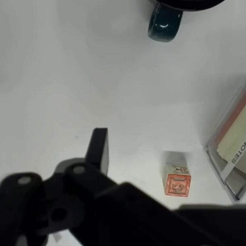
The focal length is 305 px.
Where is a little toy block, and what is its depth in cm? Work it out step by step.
Pixel: (177, 185)
Endpoints: (175, 195), (178, 164)
Apparent size = √((178 - 175)² + (195 - 164)²) = 31 px
Real size ≈ 3.9 cm
Distance = focal length × real size / apparent size = 305 × 3.9 / 31 = 38.4 cm
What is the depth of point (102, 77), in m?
0.38
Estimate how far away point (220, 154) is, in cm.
33.9
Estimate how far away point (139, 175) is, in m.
0.42
